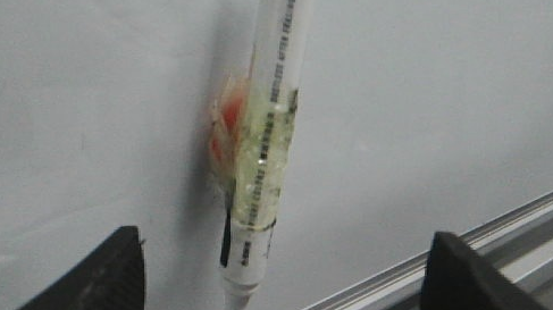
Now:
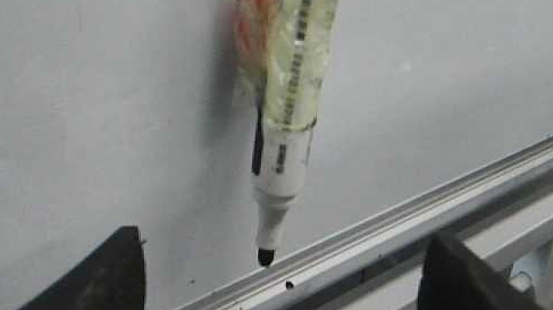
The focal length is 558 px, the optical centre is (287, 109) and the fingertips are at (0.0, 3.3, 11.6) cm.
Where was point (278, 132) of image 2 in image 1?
[244, 231]
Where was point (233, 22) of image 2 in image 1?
[208, 140]
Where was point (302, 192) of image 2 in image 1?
[264, 280]
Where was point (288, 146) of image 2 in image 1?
[252, 243]
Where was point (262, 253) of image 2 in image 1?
out of view
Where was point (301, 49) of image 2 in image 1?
[263, 166]
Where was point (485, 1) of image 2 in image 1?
[422, 113]
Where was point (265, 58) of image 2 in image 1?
[234, 171]
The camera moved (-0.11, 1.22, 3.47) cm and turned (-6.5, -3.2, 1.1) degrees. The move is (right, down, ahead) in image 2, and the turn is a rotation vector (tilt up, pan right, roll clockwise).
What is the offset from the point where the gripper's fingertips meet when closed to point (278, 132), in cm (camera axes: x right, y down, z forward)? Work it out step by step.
Match in image 1: (244, 231)
Lens distortion: small
Without the rotation = (244, 231) rotated by (6.5, 3.2, -1.1) degrees = (277, 166)
Shift in y = 166 − 132 = 34 px
Pixels from centre = 166 − 109 = 57 px
Depth = (focal length × move down − pixels from centre × move ahead) / shift = (558 × 1.22 − 57 × 3.47) / 34 = (680.76 − 197.79) / 34 = 482.97 / 34 = 14.2 cm
Right of the camera = (x − centre x) × depth / focal length = (278 − 287) × 14.2 / 558 = -0.2 cm
Down from the camera = (y − centre y) × depth / focal length = (132 − 109) × 14.2 / 558 = 0.6 cm
From the fingertips = (right, down, depth) − fingertips = (-0.2, 0.6, 14.2) − (0.0, 3.3, 11.6) = (-0.2, -2.7, 2.6) cm
If I closed now, would that point be between the fingertips? no
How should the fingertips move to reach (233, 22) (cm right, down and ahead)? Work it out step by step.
Match in image 1: (208, 140)
Lens distortion: small
Without the rotation = (208, 140) rotated by (6.5, 3.2, -1.1) degrees = (240, 78)
Shift in y = 78 − 22 = 56 px
Pixels from centre = 78 − 109 = -31 px
Depth = (focal length × move down − pixels from centre × move ahead) / shift = (558 × 1.22 − (-31) × 3.47) / 56 = (680.76 − (-107.57)) / 56 = 788.33 / 56 = 14.1 cm
Right of the camera = (x − centre x) × depth / focal length = (233 − 287) × 14.1 / 558 = -1.4 cm
Down from the camera = (y − centre y) × depth / focal length = (22 − 109) × 14.1 / 558 = -2.2 cm
From the fingertips = (right, down, depth) − fingertips = (-1.4, -2.2, 14.1) − (0.0, 3.3, 11.6) = (-1.4, -5.5, 2.5) cm
If I closed now, would that point be between the fingertips? no
